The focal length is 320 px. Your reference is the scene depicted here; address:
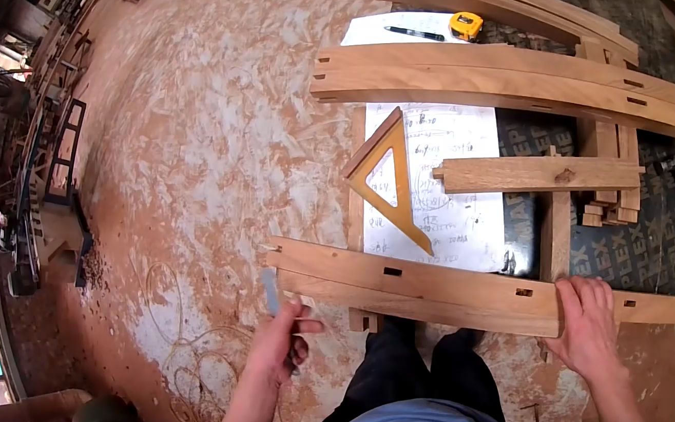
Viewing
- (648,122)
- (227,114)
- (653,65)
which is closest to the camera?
(648,122)

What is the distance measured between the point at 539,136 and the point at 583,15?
334 mm

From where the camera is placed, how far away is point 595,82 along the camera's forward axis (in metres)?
0.338

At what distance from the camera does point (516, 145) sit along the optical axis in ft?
1.630

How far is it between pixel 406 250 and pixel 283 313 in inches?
7.82

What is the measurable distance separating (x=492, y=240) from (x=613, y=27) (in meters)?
0.592

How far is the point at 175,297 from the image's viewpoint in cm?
167.3

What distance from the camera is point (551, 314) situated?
0.333 m

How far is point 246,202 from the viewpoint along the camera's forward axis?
1.544m

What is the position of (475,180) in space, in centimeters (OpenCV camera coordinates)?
(18.7, -4.3, 40.0)

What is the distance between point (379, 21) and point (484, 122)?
1.238ft

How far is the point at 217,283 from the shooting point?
1.574 metres

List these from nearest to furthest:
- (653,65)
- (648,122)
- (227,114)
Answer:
(648,122) → (653,65) → (227,114)

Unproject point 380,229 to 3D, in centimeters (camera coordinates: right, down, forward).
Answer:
(6.4, 2.8, 47.1)

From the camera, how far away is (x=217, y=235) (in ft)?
5.195

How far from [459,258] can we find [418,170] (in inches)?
5.67

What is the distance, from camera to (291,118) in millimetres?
1514

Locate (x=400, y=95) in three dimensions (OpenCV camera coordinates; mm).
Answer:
(92, -180, 460)

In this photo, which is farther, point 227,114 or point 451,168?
point 227,114

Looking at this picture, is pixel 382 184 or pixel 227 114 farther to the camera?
pixel 227 114

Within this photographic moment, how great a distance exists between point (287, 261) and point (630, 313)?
51.9cm

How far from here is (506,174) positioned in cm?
38.9
